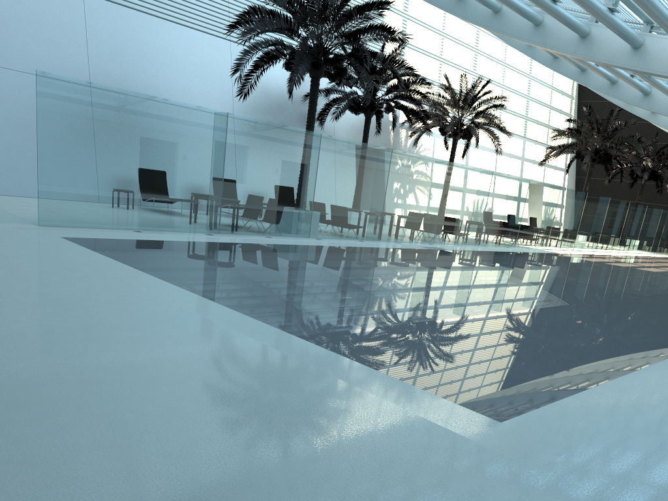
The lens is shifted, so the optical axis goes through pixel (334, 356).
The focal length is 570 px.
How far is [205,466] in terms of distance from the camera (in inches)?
115

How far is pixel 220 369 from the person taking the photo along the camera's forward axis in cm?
436

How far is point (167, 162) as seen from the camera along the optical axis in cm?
1190

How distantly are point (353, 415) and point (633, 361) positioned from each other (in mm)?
4440

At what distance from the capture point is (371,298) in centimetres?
828

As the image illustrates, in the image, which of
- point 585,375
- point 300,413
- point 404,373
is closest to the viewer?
point 300,413

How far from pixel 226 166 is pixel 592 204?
20.7 meters

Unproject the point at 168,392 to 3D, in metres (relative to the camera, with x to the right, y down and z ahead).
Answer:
(-1.10, 0.24, 3.79)

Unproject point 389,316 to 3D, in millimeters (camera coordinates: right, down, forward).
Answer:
(701, -504, 7234)

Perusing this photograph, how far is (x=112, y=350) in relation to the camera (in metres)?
4.44

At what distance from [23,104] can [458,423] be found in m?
16.3

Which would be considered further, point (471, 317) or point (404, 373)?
point (471, 317)

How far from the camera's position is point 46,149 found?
33.6 feet

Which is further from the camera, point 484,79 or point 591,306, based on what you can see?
point 484,79

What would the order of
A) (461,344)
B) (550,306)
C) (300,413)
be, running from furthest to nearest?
(550,306) > (461,344) > (300,413)

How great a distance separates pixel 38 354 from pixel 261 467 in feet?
7.20

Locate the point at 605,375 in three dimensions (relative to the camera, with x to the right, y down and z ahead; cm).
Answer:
(282, 20, 589)

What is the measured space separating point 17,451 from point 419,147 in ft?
89.9

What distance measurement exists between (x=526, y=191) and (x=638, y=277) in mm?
6503

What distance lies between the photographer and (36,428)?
10.1 ft

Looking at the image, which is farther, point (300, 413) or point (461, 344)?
point (461, 344)

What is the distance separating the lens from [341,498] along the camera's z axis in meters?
2.80

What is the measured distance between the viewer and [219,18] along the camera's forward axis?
63.5ft
